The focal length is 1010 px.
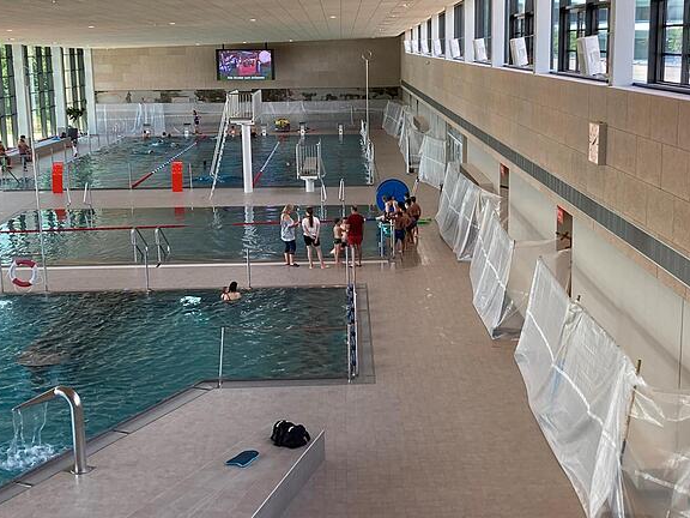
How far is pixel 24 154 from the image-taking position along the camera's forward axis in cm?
3921

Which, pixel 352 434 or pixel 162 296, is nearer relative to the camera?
pixel 352 434

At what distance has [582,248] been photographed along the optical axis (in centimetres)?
1327

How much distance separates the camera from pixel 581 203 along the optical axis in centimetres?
1169

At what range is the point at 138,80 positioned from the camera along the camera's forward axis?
60.1 m

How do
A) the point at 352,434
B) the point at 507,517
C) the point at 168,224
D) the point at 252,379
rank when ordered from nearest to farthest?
1. the point at 507,517
2. the point at 352,434
3. the point at 252,379
4. the point at 168,224

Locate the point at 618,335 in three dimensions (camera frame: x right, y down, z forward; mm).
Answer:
(3185, 886, 11647)

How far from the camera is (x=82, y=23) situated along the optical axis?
26373mm

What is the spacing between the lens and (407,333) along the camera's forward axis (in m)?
15.4

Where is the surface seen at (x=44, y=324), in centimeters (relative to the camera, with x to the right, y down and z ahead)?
(-482, 105, 1646)

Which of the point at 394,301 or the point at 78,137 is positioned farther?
the point at 78,137

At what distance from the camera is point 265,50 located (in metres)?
60.1

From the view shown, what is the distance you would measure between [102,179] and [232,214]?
33.8 feet

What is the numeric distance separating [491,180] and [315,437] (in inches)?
515

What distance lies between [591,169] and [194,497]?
18.1 ft

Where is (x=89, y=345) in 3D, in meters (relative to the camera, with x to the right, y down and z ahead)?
(-3.80, 1.29, 15.20)

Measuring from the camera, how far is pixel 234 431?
1148 cm

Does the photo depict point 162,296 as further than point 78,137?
No

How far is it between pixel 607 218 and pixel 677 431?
3.17 meters

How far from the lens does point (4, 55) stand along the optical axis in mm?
44603

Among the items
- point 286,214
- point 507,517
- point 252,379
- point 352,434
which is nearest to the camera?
point 507,517

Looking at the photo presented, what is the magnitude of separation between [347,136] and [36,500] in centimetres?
4322

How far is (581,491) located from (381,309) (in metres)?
7.72
